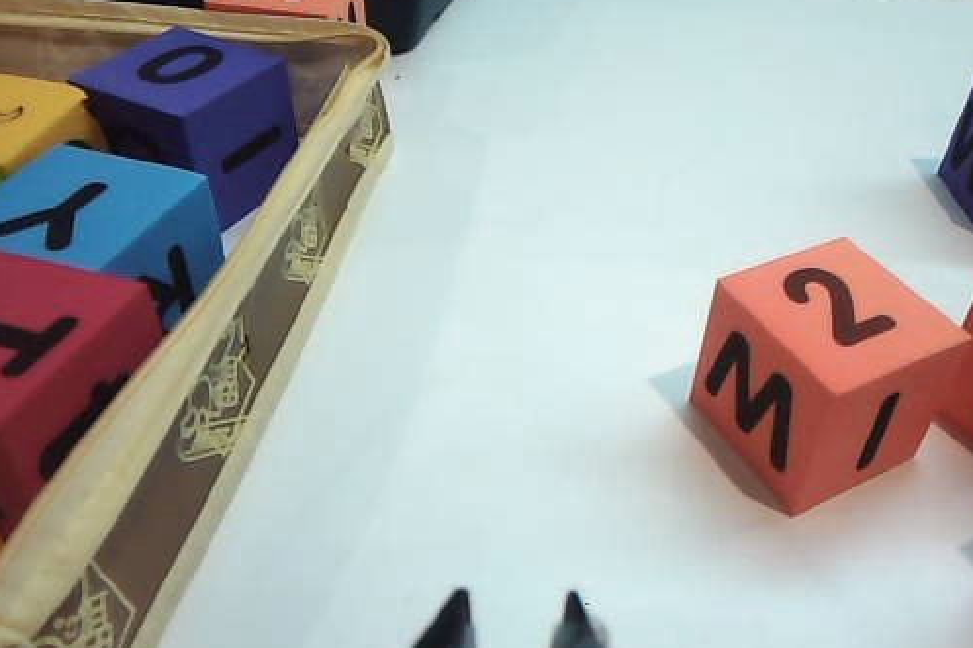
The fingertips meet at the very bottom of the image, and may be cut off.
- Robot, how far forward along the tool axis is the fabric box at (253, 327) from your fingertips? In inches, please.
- about 6.0 inches
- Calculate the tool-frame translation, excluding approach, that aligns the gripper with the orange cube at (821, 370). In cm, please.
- 6.4 centimeters to the right, then 5.3 centimeters down
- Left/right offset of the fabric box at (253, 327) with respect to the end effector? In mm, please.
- 93 millimeters to the left
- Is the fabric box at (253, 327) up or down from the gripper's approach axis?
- down
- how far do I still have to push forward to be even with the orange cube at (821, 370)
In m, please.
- about 0.122 meters
